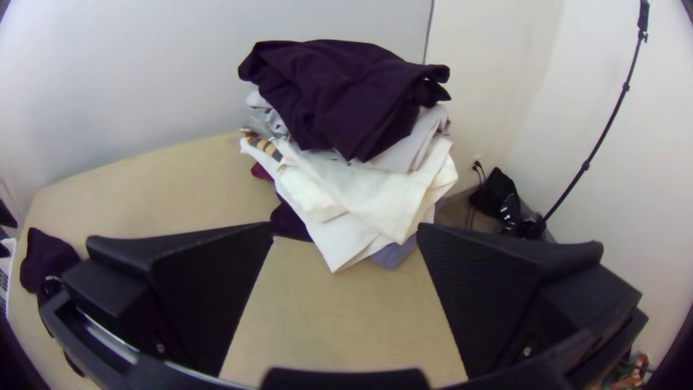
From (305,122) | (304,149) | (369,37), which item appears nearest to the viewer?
(305,122)

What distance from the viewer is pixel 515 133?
131.6cm

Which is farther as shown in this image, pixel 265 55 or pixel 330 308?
pixel 265 55

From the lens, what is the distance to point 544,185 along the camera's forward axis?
1247mm

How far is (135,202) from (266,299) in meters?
0.367

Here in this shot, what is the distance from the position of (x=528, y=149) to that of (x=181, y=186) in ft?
5.692

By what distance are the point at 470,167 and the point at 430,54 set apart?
823 mm

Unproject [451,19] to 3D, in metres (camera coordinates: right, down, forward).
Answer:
(0.336, -0.472, 0.647)

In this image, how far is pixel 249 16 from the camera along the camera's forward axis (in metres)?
0.459

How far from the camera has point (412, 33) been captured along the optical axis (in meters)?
0.648

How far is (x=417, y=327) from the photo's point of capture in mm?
269

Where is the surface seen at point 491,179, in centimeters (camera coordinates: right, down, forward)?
(97.0, 9.3, 146.1)

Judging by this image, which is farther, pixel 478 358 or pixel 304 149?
pixel 304 149

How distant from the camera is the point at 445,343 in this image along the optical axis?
0.248 m

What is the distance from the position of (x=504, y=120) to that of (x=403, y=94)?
4.046 feet

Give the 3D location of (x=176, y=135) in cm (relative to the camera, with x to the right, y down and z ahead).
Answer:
(-46.4, -8.2, 55.6)

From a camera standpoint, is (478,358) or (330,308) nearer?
(478,358)

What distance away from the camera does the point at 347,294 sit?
0.306 meters

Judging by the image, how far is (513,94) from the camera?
1045mm

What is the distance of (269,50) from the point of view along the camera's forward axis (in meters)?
0.321

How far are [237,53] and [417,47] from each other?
523mm

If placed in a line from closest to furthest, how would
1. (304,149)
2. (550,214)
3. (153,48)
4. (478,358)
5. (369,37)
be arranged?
(478,358)
(304,149)
(153,48)
(369,37)
(550,214)

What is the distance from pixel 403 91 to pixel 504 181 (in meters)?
1.588
